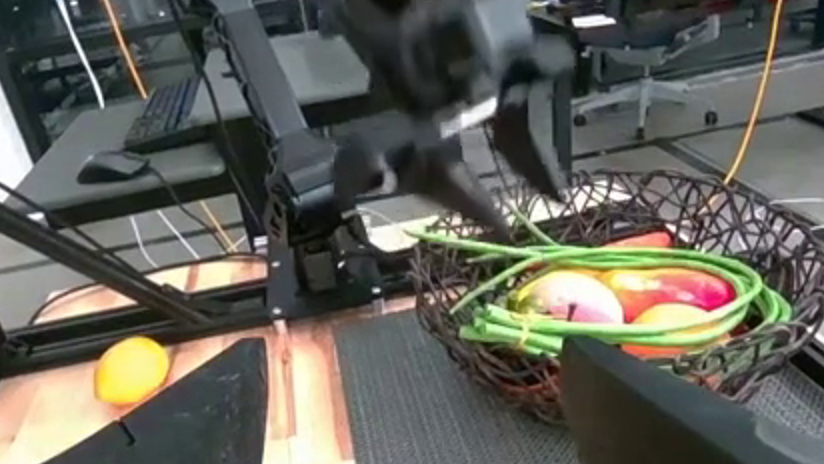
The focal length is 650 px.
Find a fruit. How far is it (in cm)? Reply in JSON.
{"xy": [131, 377], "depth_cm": 59.9}
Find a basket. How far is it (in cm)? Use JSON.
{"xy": [721, 221], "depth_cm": 60.8}
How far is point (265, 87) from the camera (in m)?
0.65
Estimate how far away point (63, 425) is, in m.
0.60
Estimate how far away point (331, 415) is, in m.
0.56
